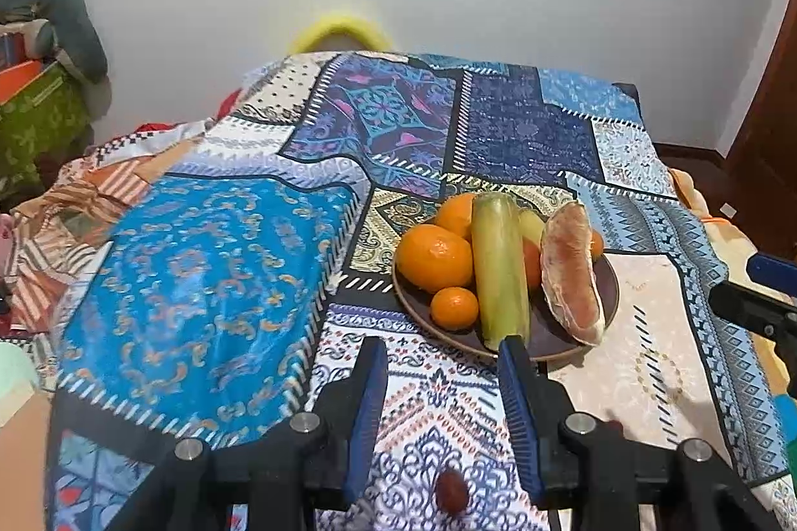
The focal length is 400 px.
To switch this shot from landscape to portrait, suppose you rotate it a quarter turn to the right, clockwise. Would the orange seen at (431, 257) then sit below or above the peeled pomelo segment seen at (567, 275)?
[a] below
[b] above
[b] above
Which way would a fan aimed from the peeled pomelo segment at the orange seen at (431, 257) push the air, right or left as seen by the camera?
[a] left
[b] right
[a] left
